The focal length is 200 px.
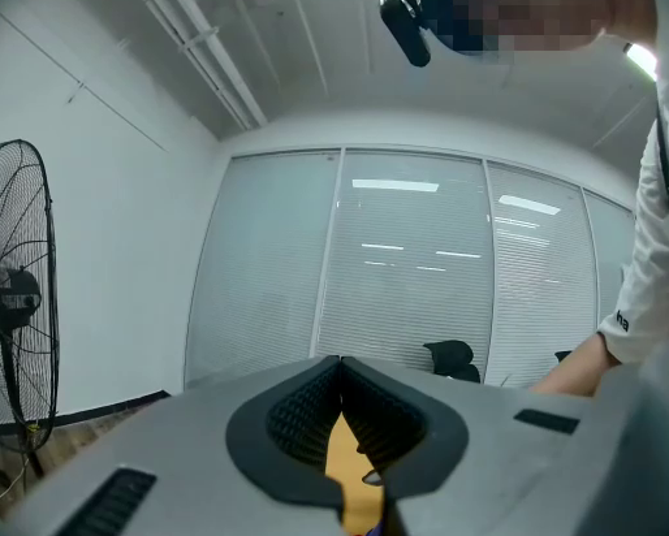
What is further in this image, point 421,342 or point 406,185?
point 406,185

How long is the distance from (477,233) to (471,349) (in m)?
0.731

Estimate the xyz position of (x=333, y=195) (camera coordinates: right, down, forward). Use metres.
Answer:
(-0.006, -0.505, 1.318)

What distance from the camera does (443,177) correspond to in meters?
1.196

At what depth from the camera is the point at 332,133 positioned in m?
1.421

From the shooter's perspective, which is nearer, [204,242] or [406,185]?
[406,185]

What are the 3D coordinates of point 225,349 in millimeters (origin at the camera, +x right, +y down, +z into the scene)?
(-798, 602, 1294)

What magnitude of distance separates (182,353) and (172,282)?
60.8cm

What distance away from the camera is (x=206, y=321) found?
1367 mm

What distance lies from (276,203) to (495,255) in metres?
1.560

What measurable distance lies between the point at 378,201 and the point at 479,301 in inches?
35.97

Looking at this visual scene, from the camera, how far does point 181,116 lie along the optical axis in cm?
117.7

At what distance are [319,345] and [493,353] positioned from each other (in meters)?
1.086

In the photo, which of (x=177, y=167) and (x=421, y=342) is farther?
(x=177, y=167)

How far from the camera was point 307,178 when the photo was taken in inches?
54.52

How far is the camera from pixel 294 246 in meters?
1.308

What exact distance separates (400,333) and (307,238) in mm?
838

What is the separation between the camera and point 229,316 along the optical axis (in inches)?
52.22

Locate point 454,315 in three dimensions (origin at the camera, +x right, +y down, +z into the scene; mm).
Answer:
(715, 289, 1046)

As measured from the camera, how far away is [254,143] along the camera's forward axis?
1.562m

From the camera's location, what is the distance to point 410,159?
1.263 meters
